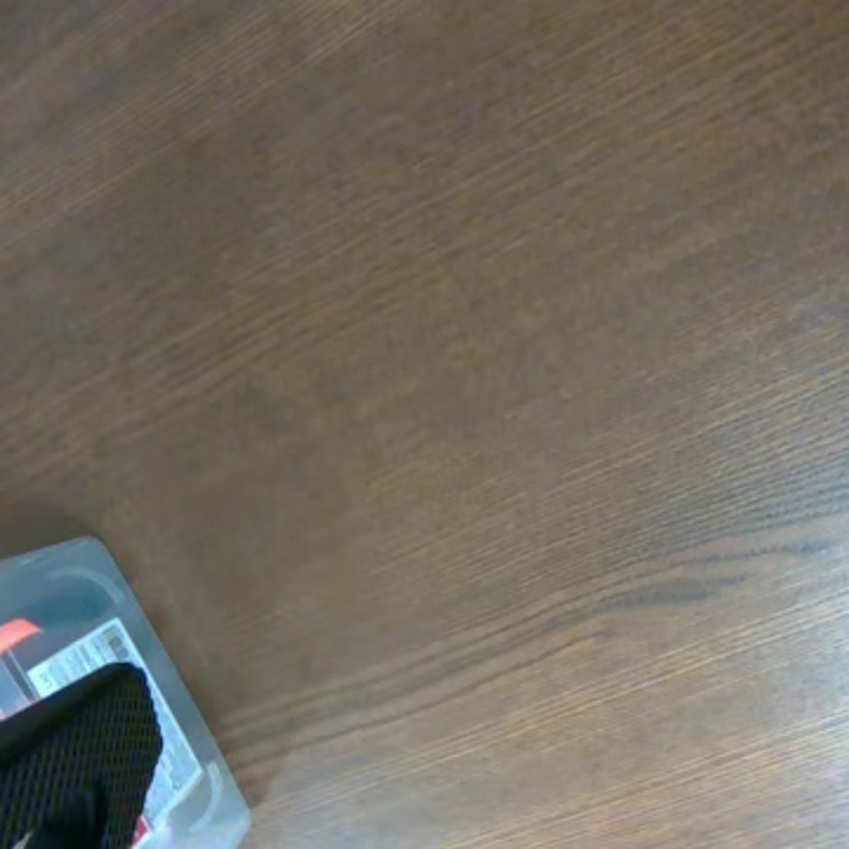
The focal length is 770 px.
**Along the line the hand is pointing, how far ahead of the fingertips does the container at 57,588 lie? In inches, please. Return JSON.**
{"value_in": 7.3}

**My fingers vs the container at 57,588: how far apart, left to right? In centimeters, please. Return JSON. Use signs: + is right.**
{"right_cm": -18.9}

